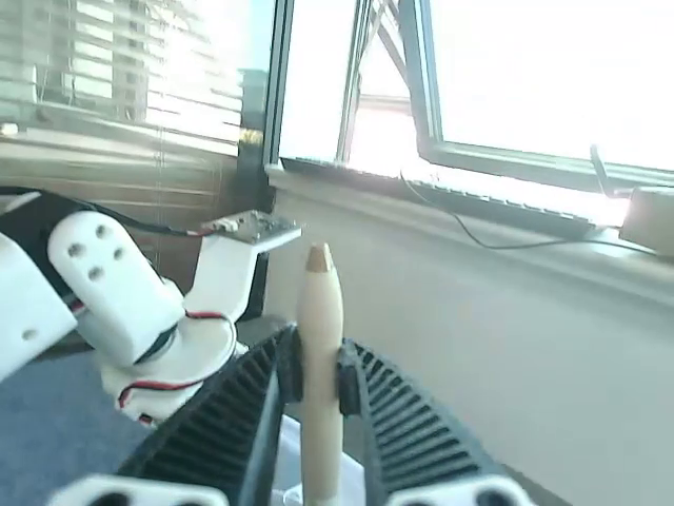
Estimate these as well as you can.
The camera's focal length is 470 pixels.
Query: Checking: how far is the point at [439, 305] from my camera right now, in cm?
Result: Close to 61.8 centimeters.
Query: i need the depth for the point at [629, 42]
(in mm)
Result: Estimated at 757 millimeters.
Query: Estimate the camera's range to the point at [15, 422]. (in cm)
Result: Depth: 51.9 centimeters.
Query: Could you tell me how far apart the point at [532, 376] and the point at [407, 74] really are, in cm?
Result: About 77.4 centimeters apart.
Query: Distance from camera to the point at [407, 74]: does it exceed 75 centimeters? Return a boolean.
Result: True
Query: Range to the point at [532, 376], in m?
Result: I'd estimate 0.534 meters.
